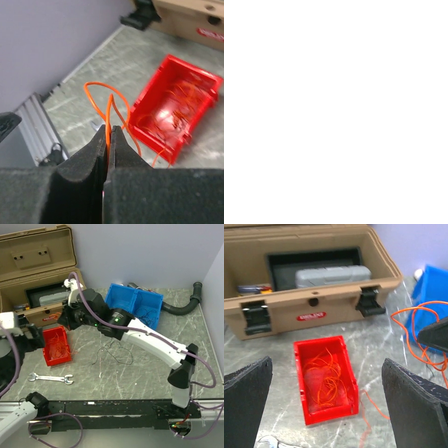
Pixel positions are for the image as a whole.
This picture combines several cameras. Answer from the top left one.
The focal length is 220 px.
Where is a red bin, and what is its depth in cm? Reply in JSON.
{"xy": [203, 76], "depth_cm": 40.7}
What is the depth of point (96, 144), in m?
0.104
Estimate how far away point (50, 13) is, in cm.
50.6
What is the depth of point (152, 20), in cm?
42.1
